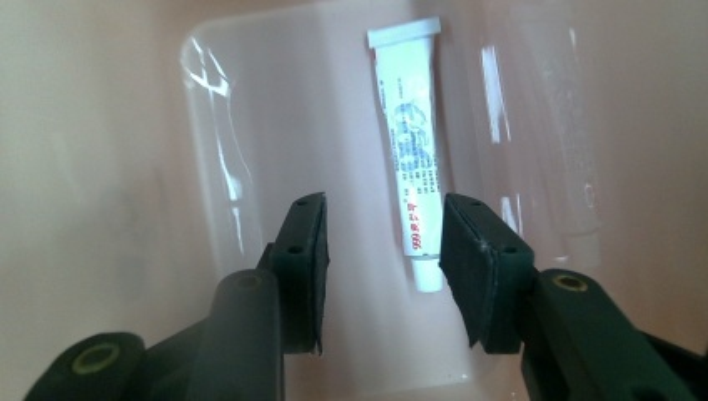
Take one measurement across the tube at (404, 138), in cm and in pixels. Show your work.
Real span ~ 11.3 cm
Opposite edges: (403, 24), (407, 257)
Span in the image = sqrt((407 - 403)**2 + (257 - 24)**2) = 233 px
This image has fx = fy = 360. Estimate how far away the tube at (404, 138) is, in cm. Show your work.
Depth = focal length * real span / span in the image = 360 * 11.3 / 233 = 17.5 cm
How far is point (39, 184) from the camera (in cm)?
19.5
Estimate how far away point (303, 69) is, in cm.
18.4
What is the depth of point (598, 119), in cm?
17.8
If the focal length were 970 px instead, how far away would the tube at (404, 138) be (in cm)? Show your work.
Depth = focal length * real span / span in the image = 970 * 11.3 / 233 = 47.0 cm
